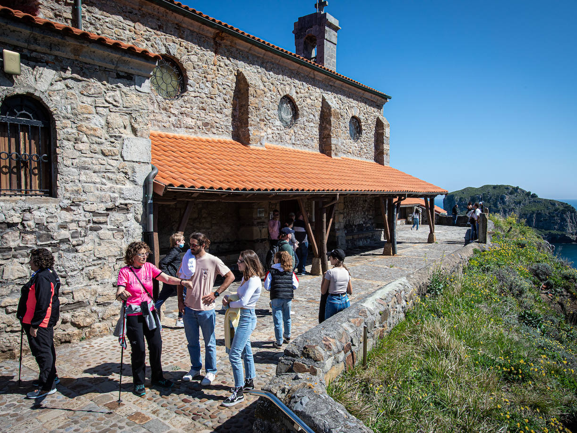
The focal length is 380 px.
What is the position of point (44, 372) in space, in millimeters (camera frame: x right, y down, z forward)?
(-2406, 1538, 3750)

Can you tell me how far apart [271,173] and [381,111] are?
9.83 metres

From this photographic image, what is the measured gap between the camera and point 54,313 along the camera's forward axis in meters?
3.83

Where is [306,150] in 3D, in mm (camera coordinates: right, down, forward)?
(640, -2270, 12944)

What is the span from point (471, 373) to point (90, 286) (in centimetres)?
527

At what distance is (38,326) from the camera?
3.69 metres

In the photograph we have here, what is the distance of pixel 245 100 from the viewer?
10.2 meters

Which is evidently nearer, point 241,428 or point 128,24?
point 241,428

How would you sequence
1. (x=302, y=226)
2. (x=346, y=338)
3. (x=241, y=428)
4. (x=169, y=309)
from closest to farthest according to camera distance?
(x=241, y=428) → (x=346, y=338) → (x=169, y=309) → (x=302, y=226)

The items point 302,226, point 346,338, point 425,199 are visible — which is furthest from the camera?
point 425,199

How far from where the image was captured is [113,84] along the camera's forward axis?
558 cm

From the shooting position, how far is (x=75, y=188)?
17.1 feet

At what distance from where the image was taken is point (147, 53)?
572cm

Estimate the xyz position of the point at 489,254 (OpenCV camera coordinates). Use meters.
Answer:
(6.12, 1.15, 11.37)

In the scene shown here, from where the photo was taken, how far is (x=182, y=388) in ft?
13.0

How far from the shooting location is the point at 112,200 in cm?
555

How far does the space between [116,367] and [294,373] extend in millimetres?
2460

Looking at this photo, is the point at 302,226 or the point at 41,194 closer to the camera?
the point at 41,194

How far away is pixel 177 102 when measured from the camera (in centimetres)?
886

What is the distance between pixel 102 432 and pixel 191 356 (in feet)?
3.58

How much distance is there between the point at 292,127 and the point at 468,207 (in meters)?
8.30

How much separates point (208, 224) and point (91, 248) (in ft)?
14.0

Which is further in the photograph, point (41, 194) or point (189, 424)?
point (41, 194)
